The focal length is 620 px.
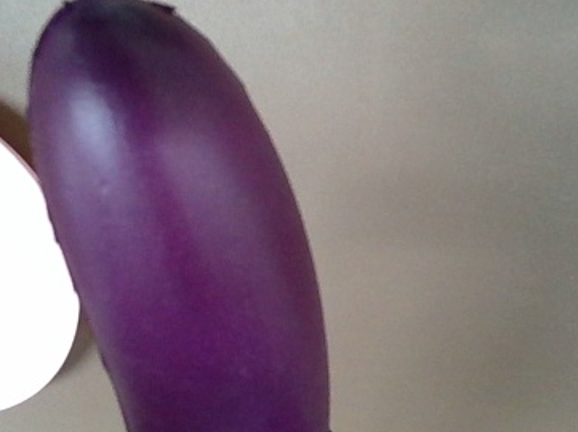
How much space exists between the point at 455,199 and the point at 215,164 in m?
0.23

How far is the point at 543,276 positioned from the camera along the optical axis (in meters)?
0.31

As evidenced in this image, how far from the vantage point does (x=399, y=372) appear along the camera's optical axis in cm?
34.3

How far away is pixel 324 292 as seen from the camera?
1.091 feet

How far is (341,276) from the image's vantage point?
328mm

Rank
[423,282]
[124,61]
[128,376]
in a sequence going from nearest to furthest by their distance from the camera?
[124,61]
[128,376]
[423,282]

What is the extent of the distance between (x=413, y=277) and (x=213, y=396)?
9.21 inches

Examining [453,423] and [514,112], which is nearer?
[514,112]

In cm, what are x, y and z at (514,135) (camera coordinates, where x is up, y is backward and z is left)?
(3.7, -28.9, -10.5)

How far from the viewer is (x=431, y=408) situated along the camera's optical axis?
0.35 metres

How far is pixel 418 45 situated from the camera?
0.28 meters

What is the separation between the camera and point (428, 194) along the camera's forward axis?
0.30 metres

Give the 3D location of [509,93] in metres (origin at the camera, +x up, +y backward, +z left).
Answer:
(0.055, -0.283, -0.100)

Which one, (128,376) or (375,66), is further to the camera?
(375,66)

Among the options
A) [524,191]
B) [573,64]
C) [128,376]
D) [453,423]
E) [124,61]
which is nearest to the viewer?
[124,61]

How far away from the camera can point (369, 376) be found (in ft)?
1.14

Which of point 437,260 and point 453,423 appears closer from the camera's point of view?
point 437,260

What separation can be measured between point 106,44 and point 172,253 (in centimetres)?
3.0

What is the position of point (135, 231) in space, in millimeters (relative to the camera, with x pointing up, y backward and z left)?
(-2, -88, 22)

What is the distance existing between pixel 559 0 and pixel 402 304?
0.16 metres

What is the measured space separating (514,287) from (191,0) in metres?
0.21

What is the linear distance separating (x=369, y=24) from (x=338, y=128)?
0.05 meters

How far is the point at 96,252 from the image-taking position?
0.301 ft
